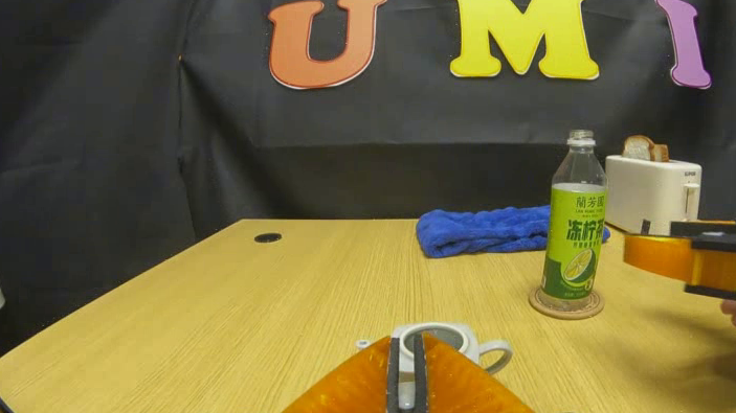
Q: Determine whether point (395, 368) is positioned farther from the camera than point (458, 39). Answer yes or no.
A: no
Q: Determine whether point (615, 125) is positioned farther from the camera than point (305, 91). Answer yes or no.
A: no
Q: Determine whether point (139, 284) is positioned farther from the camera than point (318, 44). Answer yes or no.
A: no
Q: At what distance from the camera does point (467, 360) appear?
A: 0.119 m
